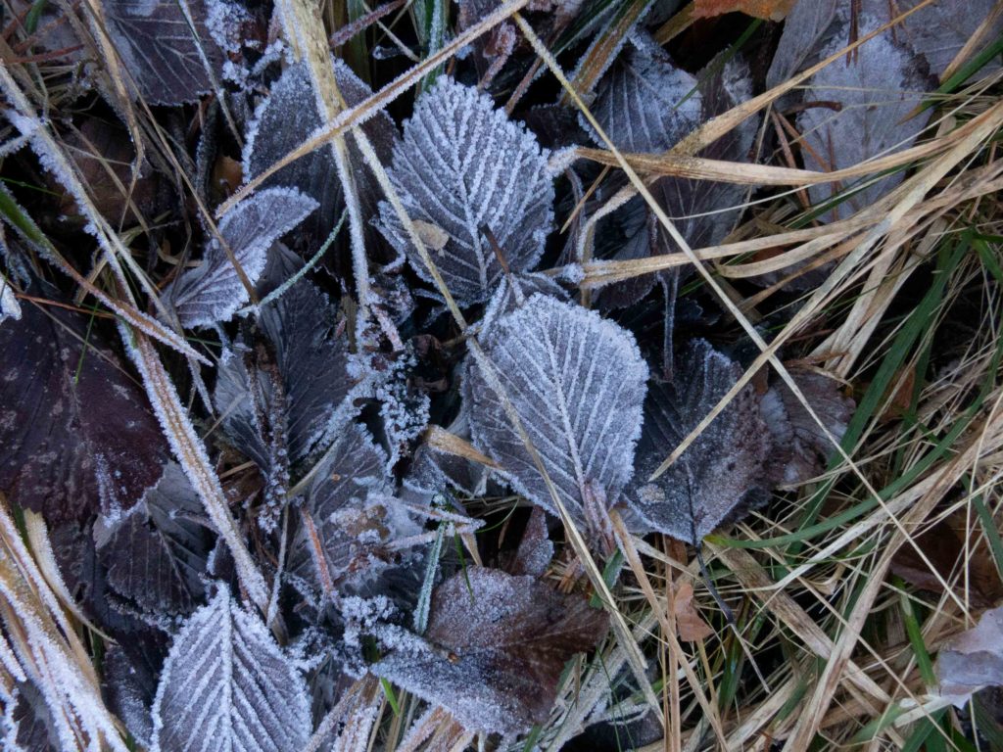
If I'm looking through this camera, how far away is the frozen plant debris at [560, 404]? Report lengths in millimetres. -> approx. 262 millimeters
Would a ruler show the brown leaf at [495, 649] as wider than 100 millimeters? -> nope
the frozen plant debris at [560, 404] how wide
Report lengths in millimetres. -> approx. 50 millimeters
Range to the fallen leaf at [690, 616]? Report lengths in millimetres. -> approx. 272 millimeters
